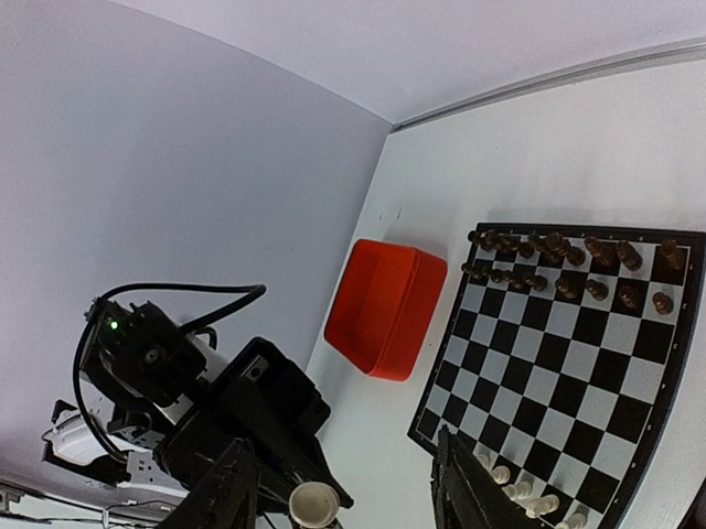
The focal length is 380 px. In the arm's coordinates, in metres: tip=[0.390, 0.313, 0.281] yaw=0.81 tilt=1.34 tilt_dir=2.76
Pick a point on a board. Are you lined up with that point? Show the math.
Board: at (557, 385)
Going straight down, the gripper lands at: (640, 444)
Offset right in the image ≈ -0.062 m
Offset up in the image ≈ 0.078 m
Image right, in the arm's axes = (cos(yaw), sin(yaw)) = (cos(0.81), sin(0.81)) = (0.689, 0.724)
Image up, in the arm's axes = (-sin(yaw), cos(yaw)) = (-0.724, 0.689)
Move = offset right * image right + offset up * image up = -0.062 * (0.689, 0.724) + 0.078 * (-0.724, 0.689) = (-0.099, 0.009) m
New position = tip + move = (0.390, 0.313) + (-0.099, 0.009) = (0.291, 0.322) m
Length of the move = sqrt((-0.099)^2 + 0.009^2) = 0.099 m
Lined up (within 0.02 m)? 0.099 >= 0.02, so no
